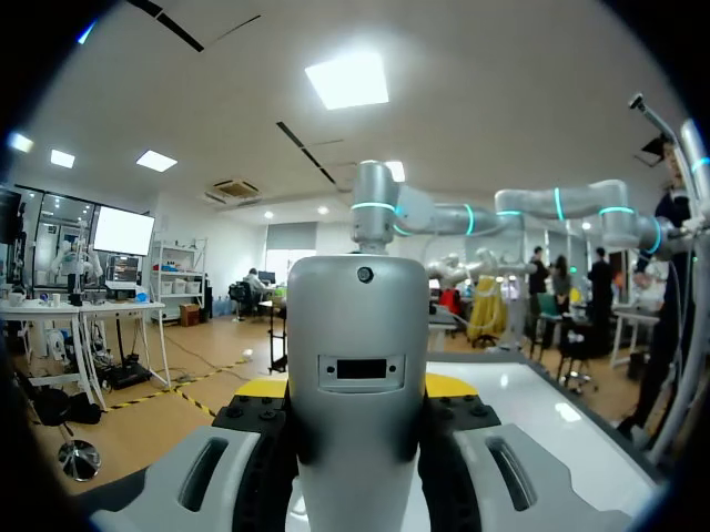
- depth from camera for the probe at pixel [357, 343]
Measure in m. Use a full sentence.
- The camera sees the probe at pixel [357, 343] at a depth of 0.07m.
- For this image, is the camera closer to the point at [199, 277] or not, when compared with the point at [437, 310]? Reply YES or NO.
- NO.
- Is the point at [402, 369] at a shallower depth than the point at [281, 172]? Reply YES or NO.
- YES.
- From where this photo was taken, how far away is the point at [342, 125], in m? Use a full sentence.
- The photo places the point at [342, 125] at a depth of 2.16m.
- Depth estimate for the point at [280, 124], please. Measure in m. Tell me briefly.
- The point at [280, 124] lies at roughly 2.04m from the camera.
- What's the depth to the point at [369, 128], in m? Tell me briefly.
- From the lens, the point at [369, 128] is about 2.20m away.
